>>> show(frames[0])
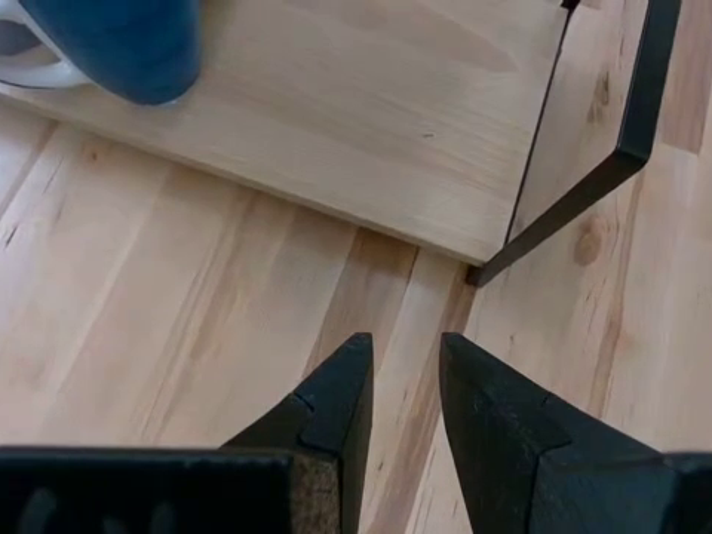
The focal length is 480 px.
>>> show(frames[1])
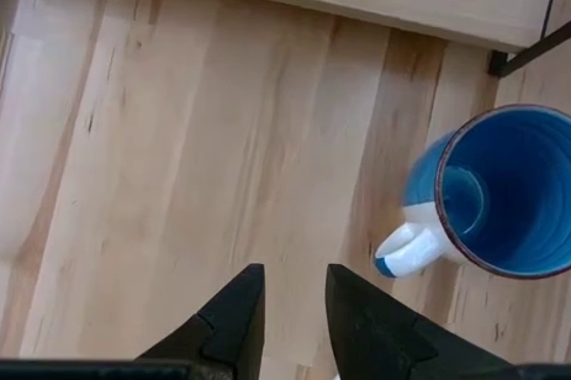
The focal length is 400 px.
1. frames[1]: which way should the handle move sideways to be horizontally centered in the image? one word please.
Left
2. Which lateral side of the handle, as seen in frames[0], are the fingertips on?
Right
